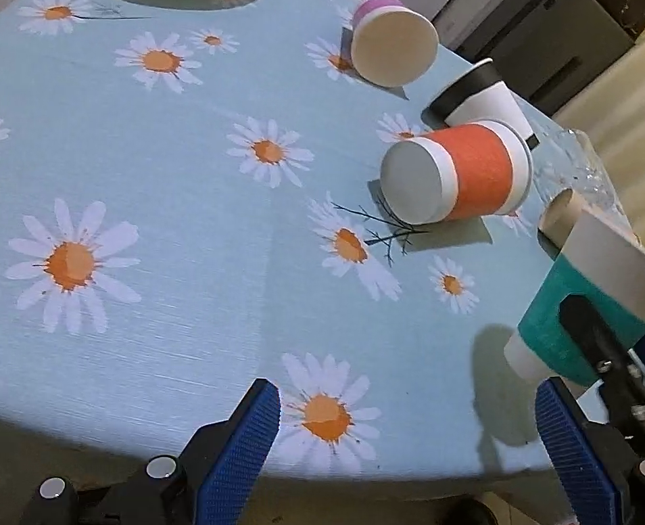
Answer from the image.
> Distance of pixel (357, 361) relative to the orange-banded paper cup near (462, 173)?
Roughly 12.6 centimeters in a straight line.
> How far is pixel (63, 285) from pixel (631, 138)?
Straight line: 136.2 centimeters.
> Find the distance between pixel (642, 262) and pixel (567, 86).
Roughly 125.4 centimeters in a straight line.
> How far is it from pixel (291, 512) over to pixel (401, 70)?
Around 56.7 centimeters.
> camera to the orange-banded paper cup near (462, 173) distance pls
The orange-banded paper cup near (462, 173) sits about 23.6 centimeters away.
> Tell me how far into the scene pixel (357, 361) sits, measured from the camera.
I'd estimate 20.3 centimeters.
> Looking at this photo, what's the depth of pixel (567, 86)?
It's about 107.6 centimeters away.
